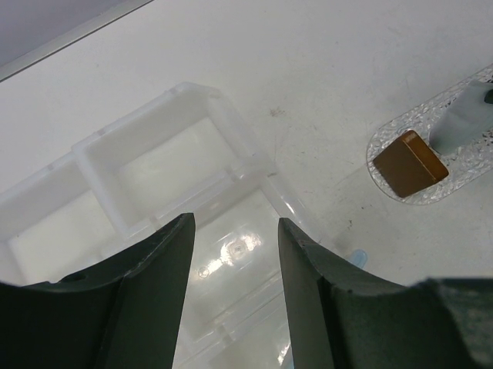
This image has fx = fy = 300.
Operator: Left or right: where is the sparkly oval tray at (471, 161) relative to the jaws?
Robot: right
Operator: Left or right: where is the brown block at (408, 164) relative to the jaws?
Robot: right
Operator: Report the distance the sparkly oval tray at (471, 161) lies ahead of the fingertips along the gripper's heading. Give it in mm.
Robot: approx. 192 mm
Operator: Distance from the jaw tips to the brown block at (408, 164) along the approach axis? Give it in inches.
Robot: approx. 5.7 in
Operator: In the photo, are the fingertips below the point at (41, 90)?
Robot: yes
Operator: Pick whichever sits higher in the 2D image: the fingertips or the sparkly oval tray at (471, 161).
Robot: the sparkly oval tray at (471, 161)
